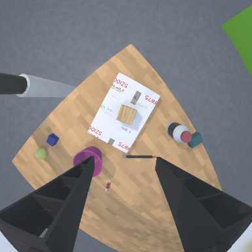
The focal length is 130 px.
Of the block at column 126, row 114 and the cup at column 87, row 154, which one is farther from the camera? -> the cup
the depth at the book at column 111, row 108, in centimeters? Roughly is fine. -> 39 centimetres
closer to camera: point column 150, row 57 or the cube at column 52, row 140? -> the cube at column 52, row 140
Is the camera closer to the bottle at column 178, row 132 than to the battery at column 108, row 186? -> yes
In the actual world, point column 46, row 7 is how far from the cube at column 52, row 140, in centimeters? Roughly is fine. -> 177 centimetres
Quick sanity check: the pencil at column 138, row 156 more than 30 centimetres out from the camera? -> yes
